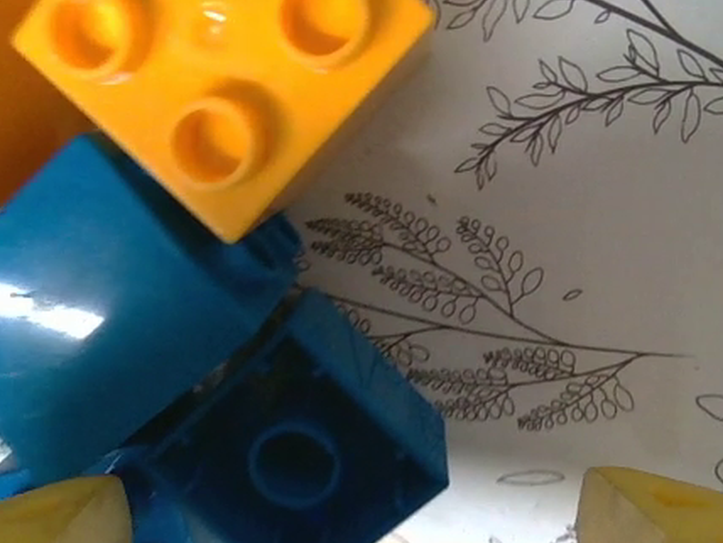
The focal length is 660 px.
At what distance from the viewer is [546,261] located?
0.11 meters

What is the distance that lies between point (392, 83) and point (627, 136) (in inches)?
1.67

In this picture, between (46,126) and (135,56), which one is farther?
(46,126)

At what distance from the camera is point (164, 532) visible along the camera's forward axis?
103 mm

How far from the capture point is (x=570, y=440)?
113 millimetres

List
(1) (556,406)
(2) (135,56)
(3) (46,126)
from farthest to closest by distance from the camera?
(1) (556,406) → (3) (46,126) → (2) (135,56)

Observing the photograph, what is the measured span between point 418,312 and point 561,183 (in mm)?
31

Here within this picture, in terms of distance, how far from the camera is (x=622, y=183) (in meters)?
0.10

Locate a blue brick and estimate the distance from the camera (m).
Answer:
(291, 471), 0.097 m

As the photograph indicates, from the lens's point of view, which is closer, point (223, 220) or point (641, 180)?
point (223, 220)

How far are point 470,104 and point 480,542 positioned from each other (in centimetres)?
7.6

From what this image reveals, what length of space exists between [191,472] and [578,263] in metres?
0.07

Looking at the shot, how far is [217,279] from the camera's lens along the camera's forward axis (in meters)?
0.08

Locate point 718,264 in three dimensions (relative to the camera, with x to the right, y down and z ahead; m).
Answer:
(0.056, -0.001, 0.103)

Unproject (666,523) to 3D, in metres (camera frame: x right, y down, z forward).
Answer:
(0.034, 0.028, 0.074)

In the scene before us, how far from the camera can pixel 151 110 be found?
0.07m

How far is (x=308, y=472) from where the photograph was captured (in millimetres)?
97

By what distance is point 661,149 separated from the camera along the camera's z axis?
0.328 ft
